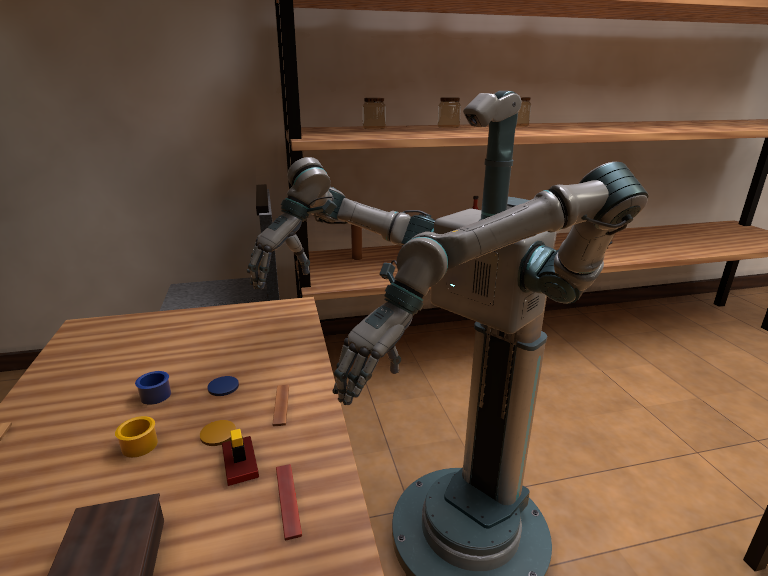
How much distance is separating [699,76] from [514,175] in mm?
1279

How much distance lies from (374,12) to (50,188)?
1.794m

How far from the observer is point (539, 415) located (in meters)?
2.270

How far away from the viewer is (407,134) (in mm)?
2097

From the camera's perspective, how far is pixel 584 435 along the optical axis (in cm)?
214.4

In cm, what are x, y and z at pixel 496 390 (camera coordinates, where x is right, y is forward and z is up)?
(34.7, 147.5, -31.6)

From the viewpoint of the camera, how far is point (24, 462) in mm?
978

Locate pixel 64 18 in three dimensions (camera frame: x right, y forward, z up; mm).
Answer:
(-1386, 2077, 1169)

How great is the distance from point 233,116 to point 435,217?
1234mm

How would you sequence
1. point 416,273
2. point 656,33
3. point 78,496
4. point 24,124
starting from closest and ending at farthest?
1. point 416,273
2. point 78,496
3. point 24,124
4. point 656,33

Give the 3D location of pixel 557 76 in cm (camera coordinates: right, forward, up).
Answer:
(97.4, 268.9, 118.8)

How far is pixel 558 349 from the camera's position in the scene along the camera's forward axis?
2.822 meters

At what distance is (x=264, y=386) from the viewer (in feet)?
4.010

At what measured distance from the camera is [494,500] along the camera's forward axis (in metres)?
1.619

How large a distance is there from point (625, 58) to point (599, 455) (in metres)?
2.196

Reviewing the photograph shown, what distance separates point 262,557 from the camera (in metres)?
0.788

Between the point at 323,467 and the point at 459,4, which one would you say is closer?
the point at 323,467

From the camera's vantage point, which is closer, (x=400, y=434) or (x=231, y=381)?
(x=231, y=381)

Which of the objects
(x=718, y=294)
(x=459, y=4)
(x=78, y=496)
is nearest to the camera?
(x=78, y=496)

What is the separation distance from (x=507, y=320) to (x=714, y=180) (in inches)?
116.11

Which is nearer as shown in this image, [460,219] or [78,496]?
[78,496]

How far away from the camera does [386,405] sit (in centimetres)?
233.3

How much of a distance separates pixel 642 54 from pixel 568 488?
2429 mm
